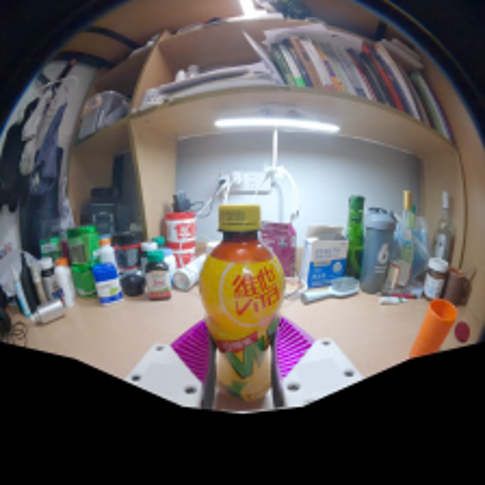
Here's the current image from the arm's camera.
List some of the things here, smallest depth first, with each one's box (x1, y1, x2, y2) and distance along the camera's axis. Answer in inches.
1. gray shaker bottle: [359, 208, 396, 294]; 14.4 in
2. blue and white box: [301, 225, 349, 288]; 17.6 in
3. green glass bottle: [344, 195, 364, 279]; 18.0 in

